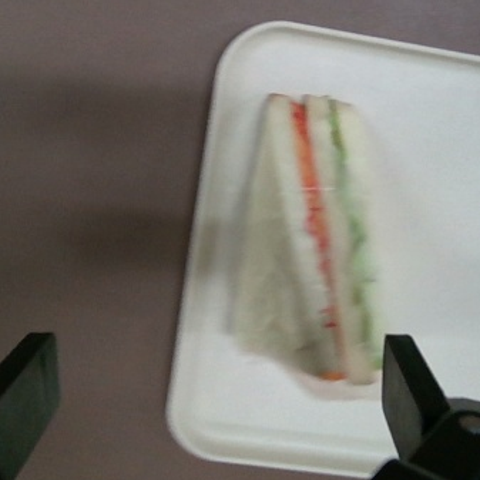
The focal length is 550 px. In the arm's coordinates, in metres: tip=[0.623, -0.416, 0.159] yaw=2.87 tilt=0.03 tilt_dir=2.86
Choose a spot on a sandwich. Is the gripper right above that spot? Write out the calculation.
Sandwich: at (316, 241)
Going straight down, the gripper lands at: (234, 211)
Offset right in the picture ≈ 0.038 m
Offset up in the picture ≈ 0.003 m
Picture right, in the arm's axes = (cos(yaw), sin(yaw)) = (cos(2.87), sin(2.87)) = (-0.963, 0.268)
Picture up, in the arm's axes = (-sin(yaw), cos(yaw)) = (-0.268, -0.963)
Move = offset right * picture right + offset up * picture up = 0.038 * (-0.963, 0.268) + 0.003 * (-0.268, -0.963) = (-0.037, 0.007) m
Target = tip + move = (0.623, -0.416) + (-0.037, 0.007) = (0.586, -0.409) m
Distance to move = sqrt((-0.037)^2 + 0.007^2) = 0.038 m
Lined up (within 0.02 m)? 0.038 >= 0.02, so no
